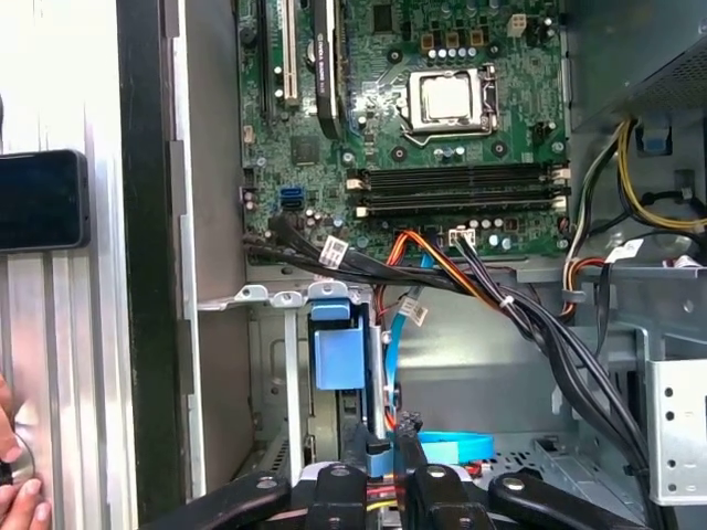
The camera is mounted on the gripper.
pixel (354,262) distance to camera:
266 mm
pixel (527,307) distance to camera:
273 mm
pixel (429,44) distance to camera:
327 mm
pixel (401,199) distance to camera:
323 mm
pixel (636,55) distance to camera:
250 mm
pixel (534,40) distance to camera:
325 mm
